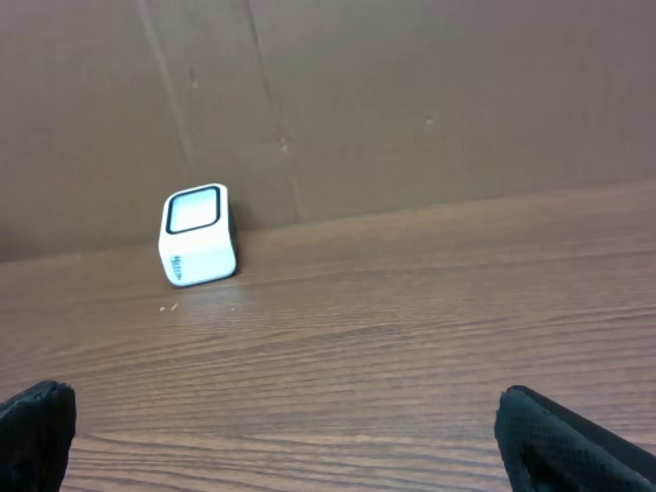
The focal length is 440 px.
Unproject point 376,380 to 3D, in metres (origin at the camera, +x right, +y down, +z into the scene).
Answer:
(0.037, 0.103, 0.346)

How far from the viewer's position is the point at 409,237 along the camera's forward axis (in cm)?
54.5

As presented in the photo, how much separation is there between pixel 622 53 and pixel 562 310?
317mm

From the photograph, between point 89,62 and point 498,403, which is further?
point 89,62

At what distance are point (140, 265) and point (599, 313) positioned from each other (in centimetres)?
55.3

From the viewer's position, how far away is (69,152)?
658 millimetres

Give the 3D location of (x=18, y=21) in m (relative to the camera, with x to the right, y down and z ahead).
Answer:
(-0.428, -0.312, 0.570)

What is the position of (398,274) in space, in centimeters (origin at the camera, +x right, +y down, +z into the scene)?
(7.3, 2.9, 47.6)

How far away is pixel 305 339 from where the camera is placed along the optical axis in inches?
15.96

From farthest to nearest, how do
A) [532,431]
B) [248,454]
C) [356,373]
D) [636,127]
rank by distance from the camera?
[636,127] → [356,373] → [248,454] → [532,431]

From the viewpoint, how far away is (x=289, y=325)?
429 mm

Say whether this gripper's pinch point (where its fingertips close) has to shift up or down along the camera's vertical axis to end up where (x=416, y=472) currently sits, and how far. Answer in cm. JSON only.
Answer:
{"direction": "down", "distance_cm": 10.3}

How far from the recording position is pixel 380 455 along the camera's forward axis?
28.7 cm

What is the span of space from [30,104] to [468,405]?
0.710 metres

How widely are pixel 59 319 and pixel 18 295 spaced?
0.152 m

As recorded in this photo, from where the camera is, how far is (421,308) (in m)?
0.416

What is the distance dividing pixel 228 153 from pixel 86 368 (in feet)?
1.105

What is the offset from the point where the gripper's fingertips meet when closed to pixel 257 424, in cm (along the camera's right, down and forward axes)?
(-4.4, 9.9, 23.3)

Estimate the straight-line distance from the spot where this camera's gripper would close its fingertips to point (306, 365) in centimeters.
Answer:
28.8

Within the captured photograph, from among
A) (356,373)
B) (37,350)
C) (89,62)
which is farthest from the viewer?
(89,62)

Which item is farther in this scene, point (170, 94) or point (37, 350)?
point (170, 94)

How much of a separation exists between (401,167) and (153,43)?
0.365m

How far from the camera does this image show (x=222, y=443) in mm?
316

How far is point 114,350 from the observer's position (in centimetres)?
44.5

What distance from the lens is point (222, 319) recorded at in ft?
1.510

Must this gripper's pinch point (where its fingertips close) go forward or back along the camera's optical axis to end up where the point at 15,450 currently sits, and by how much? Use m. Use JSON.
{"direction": "back", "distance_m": 0.023}

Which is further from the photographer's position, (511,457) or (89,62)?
(89,62)
